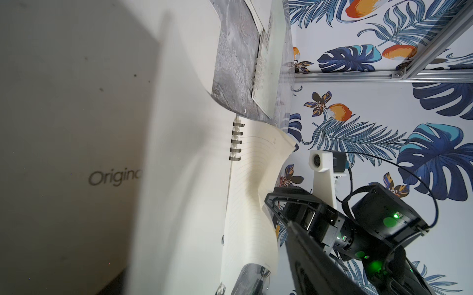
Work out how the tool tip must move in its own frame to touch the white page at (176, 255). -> 46 millimeters to the left / 49 millimeters down / 17 millimeters forward.
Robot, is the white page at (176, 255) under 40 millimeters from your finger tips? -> No.
